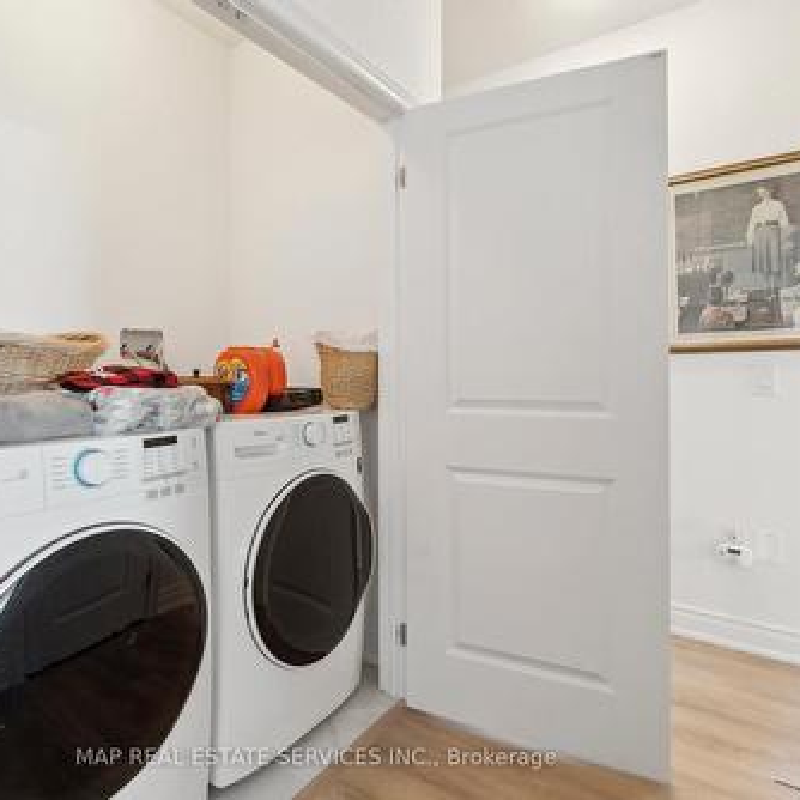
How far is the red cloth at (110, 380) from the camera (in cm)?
145.1
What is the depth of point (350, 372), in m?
1.953
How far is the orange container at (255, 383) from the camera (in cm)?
190.0
